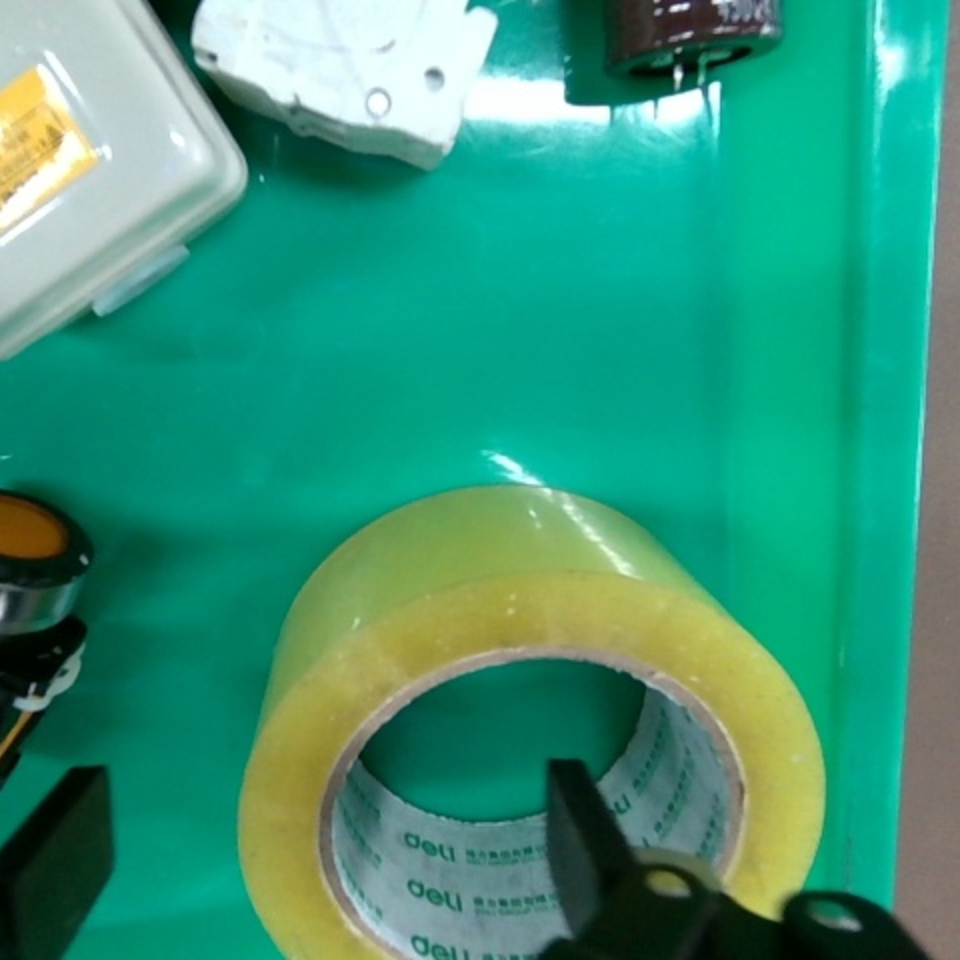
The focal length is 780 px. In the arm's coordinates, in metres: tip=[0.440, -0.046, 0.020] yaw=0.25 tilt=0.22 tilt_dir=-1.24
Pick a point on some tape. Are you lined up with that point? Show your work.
Tape: pixel (479, 579)
Spot straight below the gripper: (331, 781)
Error right in the picture ≈ 0.028 m
Error up in the picture ≈ 0.054 m
Picture right, in the arm's axes = (cos(yaw), sin(yaw)) = (cos(0.25), sin(0.25)) = (0.969, 0.247)
Picture up, in the arm's axes = (-sin(yaw), cos(yaw)) = (-0.247, 0.969)
Move = error right × picture right + error up × picture up = 0.028 × (0.969, 0.247) + 0.054 × (-0.247, 0.969) = (0.014, 0.059) m
Target = tip + move = (0.440, -0.046) + (0.014, 0.059) = (0.454, 0.013) m
Length of the move = √(0.014² + 0.059²) = 0.061 m
Lined up (within 0.02 m)? 0.061 ≥ 0.02, so no
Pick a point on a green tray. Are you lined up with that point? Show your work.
Green tray: pixel (651, 309)
Spot straight below the gripper: (331, 781)
Error right in the picture ≈ 0.070 m
Error up in the picture ≈ 0.095 m
Picture right, in the arm's axes = (cos(yaw), sin(yaw)) = (cos(0.25), sin(0.25)) = (0.969, 0.247)
Picture up, in the arm's axes = (-sin(yaw), cos(yaw)) = (-0.247, 0.969)
Move = error right × picture right + error up × picture up = 0.070 × (0.969, 0.247) + 0.095 × (-0.247, 0.969) = (0.044, 0.109) m
Target = tip + move = (0.440, -0.046) + (0.044, 0.109) = (0.484, 0.063) m
Length of the move = √(0.044² + 0.109²) = 0.118 m
Lined up (within 0.02 m)? 0.118 ≥ 0.02, so no
